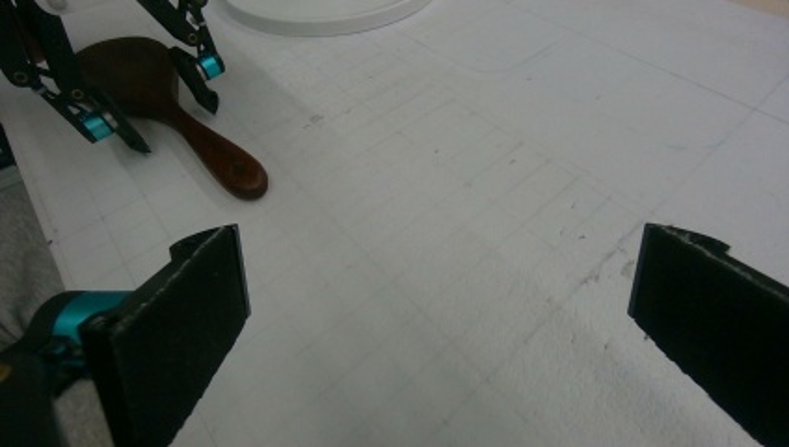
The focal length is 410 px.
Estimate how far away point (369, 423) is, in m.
0.153
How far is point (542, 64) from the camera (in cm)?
28.9
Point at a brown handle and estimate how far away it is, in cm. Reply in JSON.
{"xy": [233, 166], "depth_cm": 22.2}
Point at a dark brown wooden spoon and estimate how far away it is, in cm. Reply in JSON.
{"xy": [127, 67], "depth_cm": 28.5}
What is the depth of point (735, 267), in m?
0.067
